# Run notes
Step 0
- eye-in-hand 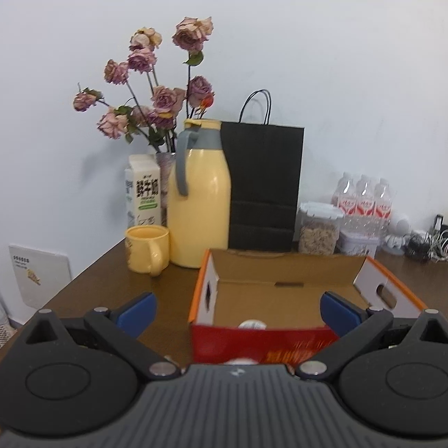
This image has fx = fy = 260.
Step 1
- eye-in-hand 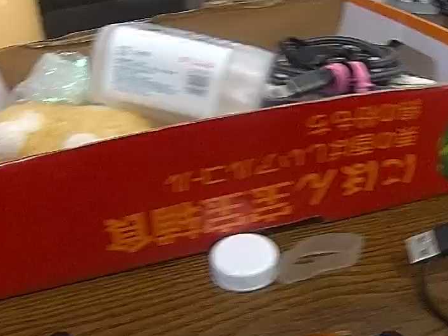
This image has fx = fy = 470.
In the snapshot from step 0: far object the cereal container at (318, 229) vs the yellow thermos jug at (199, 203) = the cereal container
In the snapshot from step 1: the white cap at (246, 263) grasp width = 1.2 inches
